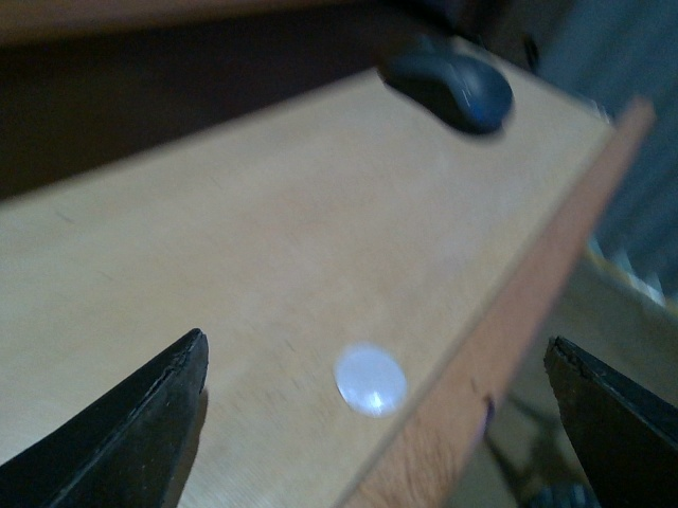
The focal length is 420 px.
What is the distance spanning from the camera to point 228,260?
0.16m

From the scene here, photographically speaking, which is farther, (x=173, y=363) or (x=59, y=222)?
(x=59, y=222)

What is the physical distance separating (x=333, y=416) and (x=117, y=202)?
12.1 centimetres

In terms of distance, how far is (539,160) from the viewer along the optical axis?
298 mm

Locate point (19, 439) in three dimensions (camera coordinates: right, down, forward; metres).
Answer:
(-0.082, 0.046, 0.107)

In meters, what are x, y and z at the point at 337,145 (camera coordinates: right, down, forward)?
(-0.001, -0.067, 0.246)

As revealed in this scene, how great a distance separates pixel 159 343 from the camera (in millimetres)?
134

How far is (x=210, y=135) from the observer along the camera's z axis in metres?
0.22

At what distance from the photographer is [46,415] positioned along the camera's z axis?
11.2 centimetres

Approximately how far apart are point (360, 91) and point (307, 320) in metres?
0.21

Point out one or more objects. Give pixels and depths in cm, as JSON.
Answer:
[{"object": "mouse", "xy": [450, 90], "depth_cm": 28.9}]

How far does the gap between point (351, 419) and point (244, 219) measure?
0.10m

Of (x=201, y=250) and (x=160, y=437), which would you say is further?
(x=201, y=250)

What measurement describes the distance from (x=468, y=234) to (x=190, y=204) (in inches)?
5.38

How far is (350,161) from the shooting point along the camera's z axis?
0.779 ft

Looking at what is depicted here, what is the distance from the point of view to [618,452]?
0.08 metres

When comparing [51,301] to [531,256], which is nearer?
[51,301]

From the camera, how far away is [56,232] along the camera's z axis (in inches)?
6.03
